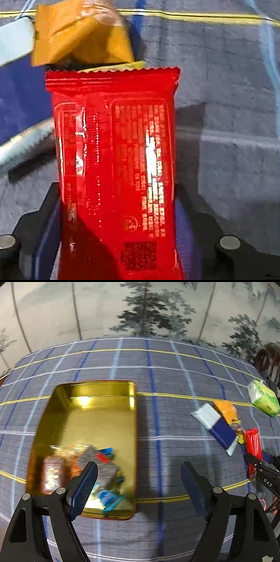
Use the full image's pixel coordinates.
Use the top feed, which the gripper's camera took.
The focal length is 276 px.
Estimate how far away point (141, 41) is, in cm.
19.3
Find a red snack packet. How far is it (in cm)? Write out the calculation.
Location: (117, 165)
Edges: (59, 193), (174, 189)
Size in the image = sqrt((174 - 59)^2 + (193 - 189)^2) = 115 px
Actual size ≈ 4.5 cm
Distance from the camera = focal length * actual size / size in the image = 276 * 4.5 / 115 = 10.8 cm
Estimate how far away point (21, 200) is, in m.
0.13
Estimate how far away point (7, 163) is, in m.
0.13
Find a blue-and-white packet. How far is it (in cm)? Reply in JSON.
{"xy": [12, 98], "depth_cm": 15.3}
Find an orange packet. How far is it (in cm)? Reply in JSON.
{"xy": [84, 35], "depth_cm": 15.9}
